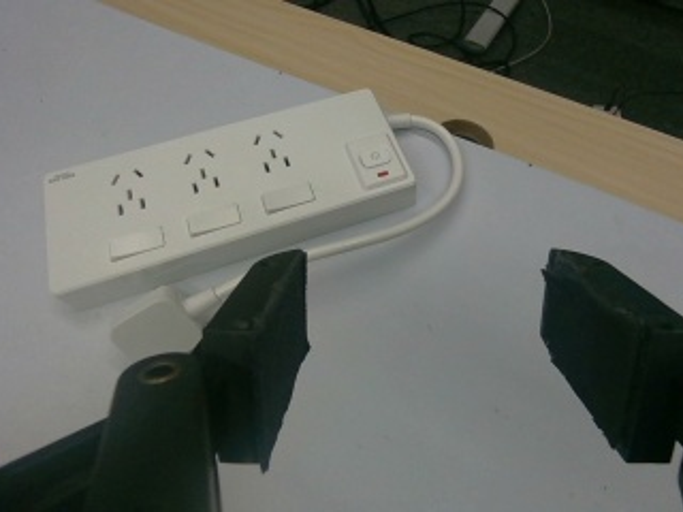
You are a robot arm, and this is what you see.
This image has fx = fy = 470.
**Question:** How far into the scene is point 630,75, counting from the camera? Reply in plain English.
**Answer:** Point 630,75 sits about 46.4 in away.

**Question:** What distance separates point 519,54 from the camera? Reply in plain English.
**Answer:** I'd estimate 48.8 in.

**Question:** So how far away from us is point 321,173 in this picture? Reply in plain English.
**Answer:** Estimated at 11.2 in.

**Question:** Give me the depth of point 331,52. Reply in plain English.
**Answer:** I'd estimate 16.0 in.

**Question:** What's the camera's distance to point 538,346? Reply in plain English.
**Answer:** Close to 9.8 in.

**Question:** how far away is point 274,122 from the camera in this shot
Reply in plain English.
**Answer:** 12.1 in or so.

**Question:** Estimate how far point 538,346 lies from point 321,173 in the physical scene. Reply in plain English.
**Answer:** They're about 6.4 in apart.

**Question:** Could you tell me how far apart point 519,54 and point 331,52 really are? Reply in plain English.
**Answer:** About 41.1 in, straight-line.

